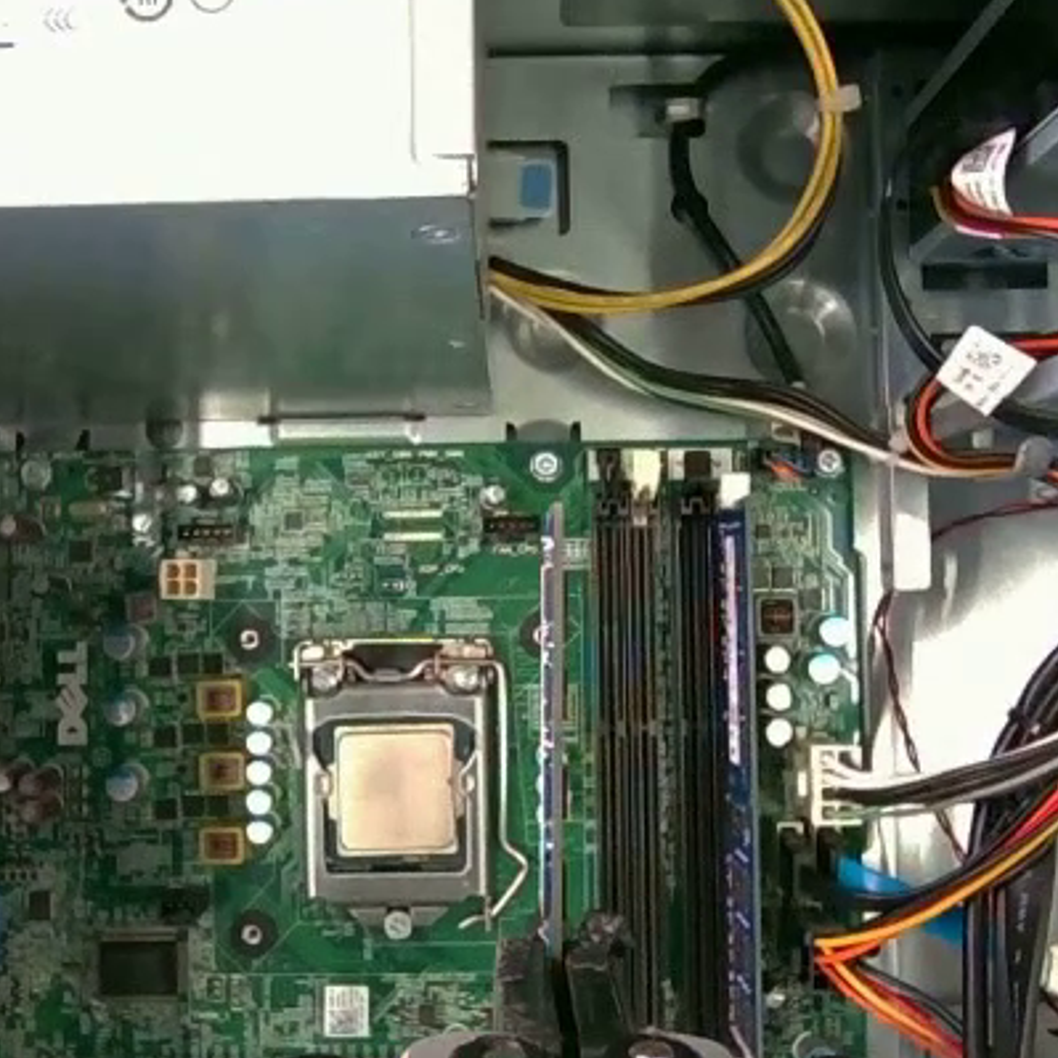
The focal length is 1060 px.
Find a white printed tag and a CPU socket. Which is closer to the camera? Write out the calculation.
White printed tag: pixel (982, 369), depth ~ 19.7 cm
CPU socket: pixel (404, 717), depth ~ 26.4 cm
Comparison: 19.7 < 26.4
Closer: white printed tag
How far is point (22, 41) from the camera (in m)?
0.131
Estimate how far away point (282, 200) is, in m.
0.131
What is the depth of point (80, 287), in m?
0.165
